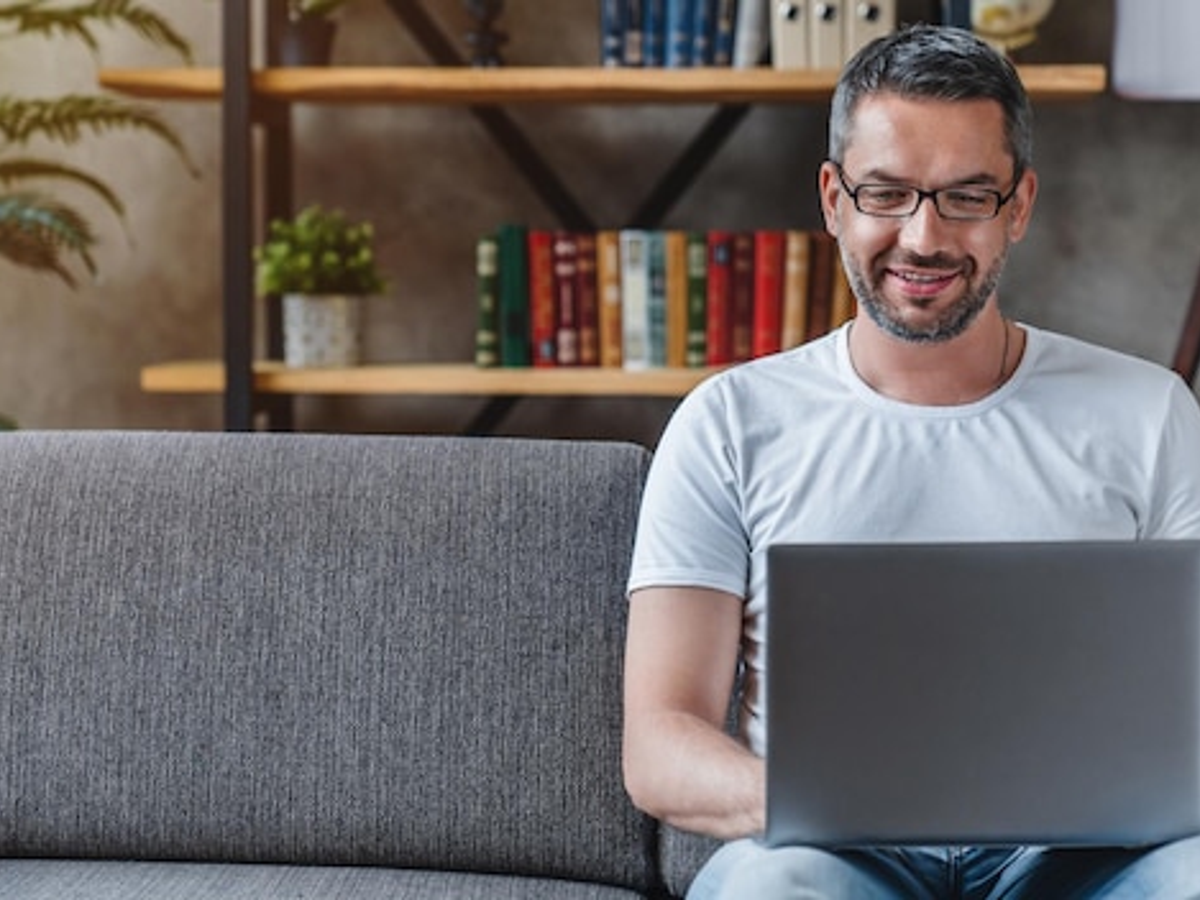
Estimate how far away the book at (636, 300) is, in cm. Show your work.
Endpoints: (633, 230), (635, 370)
Physical size ≈ 21.9 cm
Apparent size = √((635 − 633)² + (370 − 230)²) = 140 px
Focal length ≈ 1950 px
Depth = focal length × physical size ÷ apparent size = 1950 × 21.9 ÷ 140 = 305.0 cm
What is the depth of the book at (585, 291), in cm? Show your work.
Endpoints: (584, 233), (588, 366)
Physical size ≈ 20.9 cm
Apparent size = √((588 − 584)² + (366 − 233)²) = 133 px
Depth = focal length × physical size ÷ apparent size = 1950 × 20.9 ÷ 133 = 306.4 cm
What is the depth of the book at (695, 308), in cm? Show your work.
Endpoints: (697, 234), (696, 367)
Physical size ≈ 20.7 cm
Apparent size = √((697 − 696)² + (367 − 234)²) = 133 px
Depth = focal length × physical size ÷ apparent size = 1950 × 20.7 ÷ 133 = 303.5 cm
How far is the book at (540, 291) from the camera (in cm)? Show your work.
Endpoints: (540, 230), (543, 367)
Physical size ≈ 21.7 cm
Apparent size = √((543 − 540)² + (367 − 230)²) = 137 px
Depth = focal length × physical size ÷ apparent size = 1950 × 21.7 ÷ 137 = 308.9 cm
